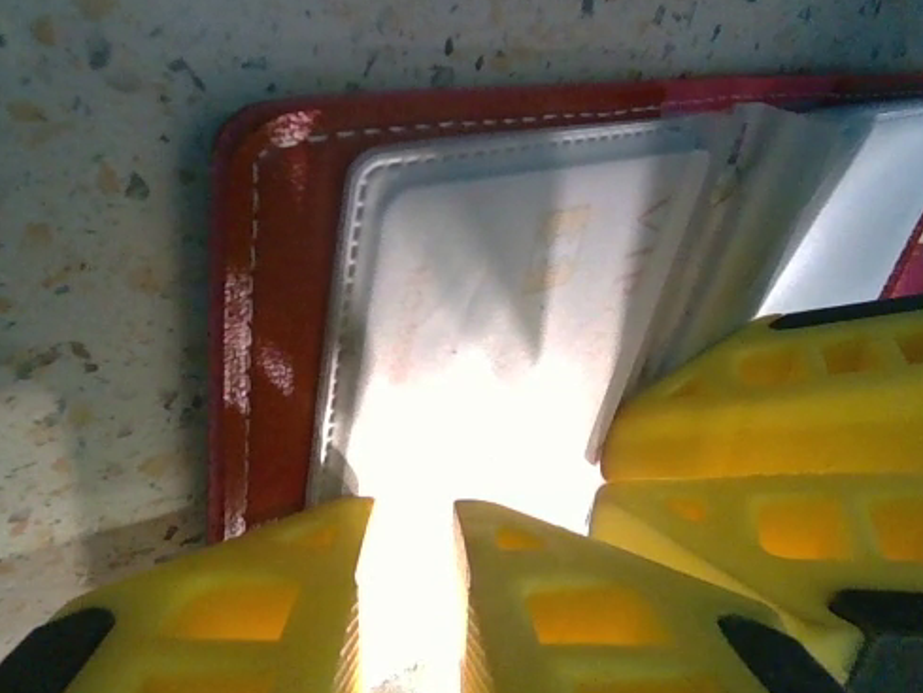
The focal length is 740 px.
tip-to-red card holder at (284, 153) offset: Left by 1 centimetre, then up by 5 centimetres, then back by 0 centimetres
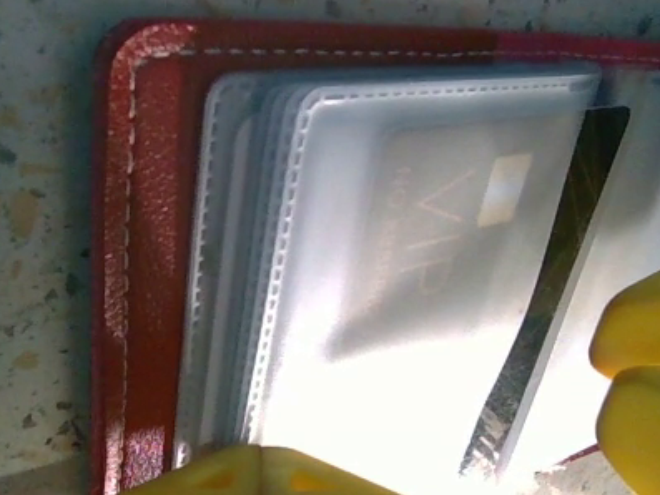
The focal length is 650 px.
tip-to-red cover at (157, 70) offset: Left by 1 centimetre, then up by 6 centimetres, then back by 0 centimetres
